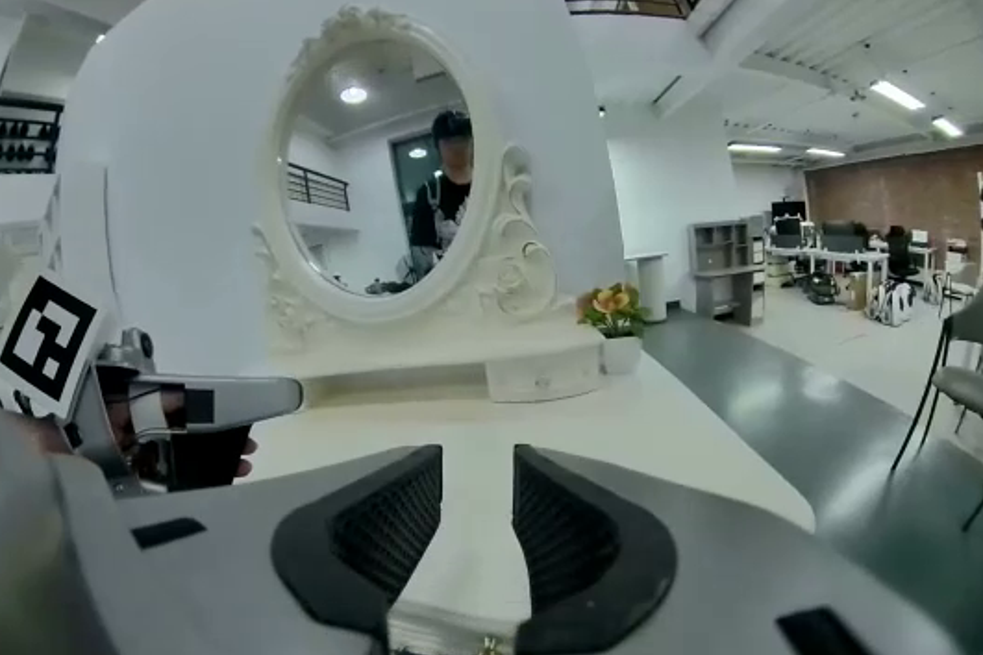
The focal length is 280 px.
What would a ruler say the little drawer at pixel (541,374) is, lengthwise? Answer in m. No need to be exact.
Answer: about 0.17 m
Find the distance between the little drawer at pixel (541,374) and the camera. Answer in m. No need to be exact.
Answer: about 0.39 m
